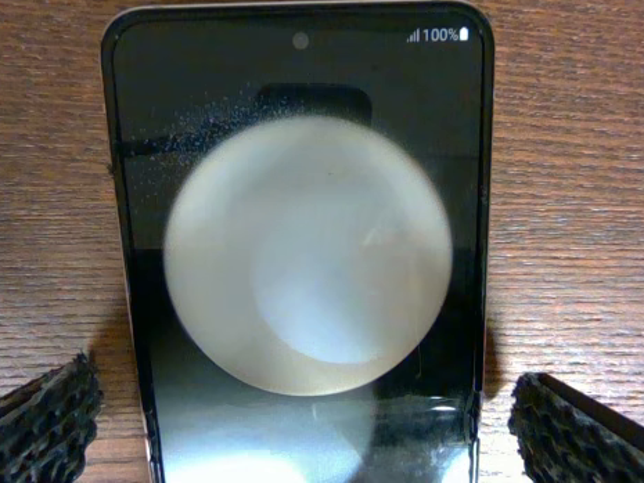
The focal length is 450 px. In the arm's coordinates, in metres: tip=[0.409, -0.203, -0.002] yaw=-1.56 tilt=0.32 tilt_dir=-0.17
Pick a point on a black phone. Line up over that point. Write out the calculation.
Black phone: at (302, 262)
Spot straight below the gripper: (311, 394)
Gap right in the image ≈ -0.002 m
Gap up in the image ≈ 0.029 m
Image right, in the arm's axes = (cos(yaw), sin(yaw)) = (cos(-1.56), sin(-1.56)) = (0.011, -1.000)
Image up, in the arm's axes = (-sin(yaw), cos(yaw)) = (1.000, 0.011)
Move = gap right · image right + gap up · image up = -0.002 · (0.011, -1.000) + 0.029 · (1.000, 0.011) = (0.029, 0.002) m
Target = tip + move = (0.409, -0.203) + (0.029, 0.002) = (0.438, -0.201) m
Length of the move = √(0.029² + 0.002²) = 0.029 m
Lined up before the move (within 0.02 m)? 0.029 ≥ 0.02, so no
